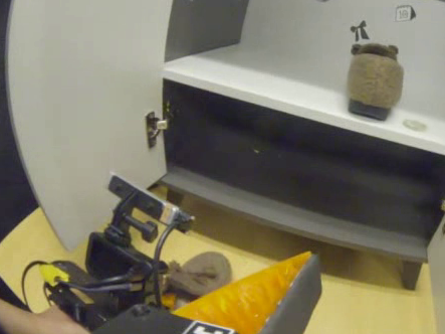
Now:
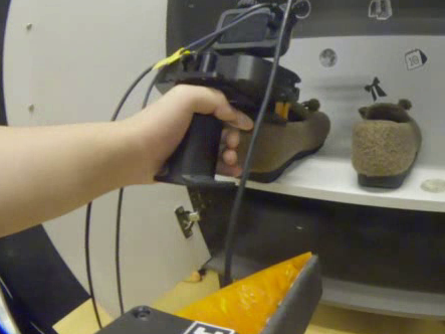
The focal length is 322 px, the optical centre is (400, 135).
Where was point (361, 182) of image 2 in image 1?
[351, 109]
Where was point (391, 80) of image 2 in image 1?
[376, 27]
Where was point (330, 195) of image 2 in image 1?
[321, 117]
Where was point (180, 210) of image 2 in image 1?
[150, 116]
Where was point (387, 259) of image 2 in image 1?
[342, 192]
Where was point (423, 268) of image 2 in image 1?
[375, 204]
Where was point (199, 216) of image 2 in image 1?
[166, 125]
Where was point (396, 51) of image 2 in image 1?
[389, 2]
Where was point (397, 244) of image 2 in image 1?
[350, 180]
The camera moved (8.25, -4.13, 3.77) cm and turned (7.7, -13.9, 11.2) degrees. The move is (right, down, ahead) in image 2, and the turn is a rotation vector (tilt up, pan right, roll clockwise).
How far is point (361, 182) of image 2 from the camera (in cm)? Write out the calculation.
In image 1: (351, 109)
Lens distortion: too large to triangulate
Estimated depth ≈ 38.0 cm
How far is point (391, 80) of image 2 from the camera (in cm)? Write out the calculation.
In image 1: (376, 27)
Lens distortion: too large to triangulate
Estimated depth ≈ 59.3 cm
